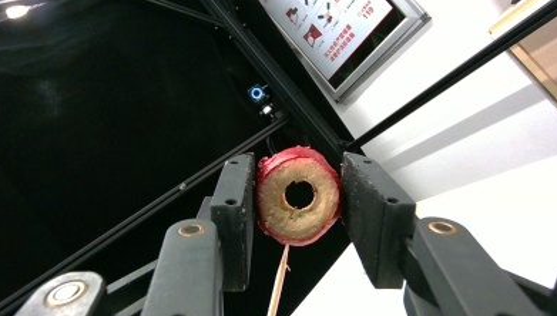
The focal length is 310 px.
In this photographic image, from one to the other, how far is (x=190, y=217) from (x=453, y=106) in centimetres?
130.3

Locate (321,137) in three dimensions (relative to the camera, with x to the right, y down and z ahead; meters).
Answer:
(0.213, -0.103, 1.556)

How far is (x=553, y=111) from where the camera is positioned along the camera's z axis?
1.224 metres

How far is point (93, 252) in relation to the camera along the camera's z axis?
106.2 centimetres

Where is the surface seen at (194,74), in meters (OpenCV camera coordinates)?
(-0.409, -0.405, 1.498)

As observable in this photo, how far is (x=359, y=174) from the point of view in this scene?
0.089 m

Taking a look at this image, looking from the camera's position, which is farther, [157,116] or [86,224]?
[157,116]

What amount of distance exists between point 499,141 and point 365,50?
0.745 meters

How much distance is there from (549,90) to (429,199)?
106.7 cm

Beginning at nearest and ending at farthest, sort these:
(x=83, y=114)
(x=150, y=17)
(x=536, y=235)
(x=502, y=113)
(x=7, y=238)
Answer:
1. (x=536, y=235)
2. (x=7, y=238)
3. (x=83, y=114)
4. (x=502, y=113)
5. (x=150, y=17)

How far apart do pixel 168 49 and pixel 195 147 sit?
506 mm

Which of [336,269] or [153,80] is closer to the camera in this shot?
[336,269]

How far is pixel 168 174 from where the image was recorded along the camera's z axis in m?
1.303

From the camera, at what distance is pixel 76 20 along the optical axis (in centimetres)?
132.4

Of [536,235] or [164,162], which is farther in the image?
[164,162]

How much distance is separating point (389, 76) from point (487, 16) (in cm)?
46.9

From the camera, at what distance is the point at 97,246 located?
1.076 metres

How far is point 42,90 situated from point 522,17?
1838mm

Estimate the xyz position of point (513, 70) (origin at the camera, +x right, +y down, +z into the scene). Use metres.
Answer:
(0.948, -0.354, 1.258)

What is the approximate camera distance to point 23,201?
41.76 inches

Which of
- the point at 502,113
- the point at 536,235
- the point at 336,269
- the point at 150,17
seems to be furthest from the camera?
the point at 150,17

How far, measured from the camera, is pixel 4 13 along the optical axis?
1.210 metres

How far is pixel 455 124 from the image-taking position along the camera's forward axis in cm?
149.8
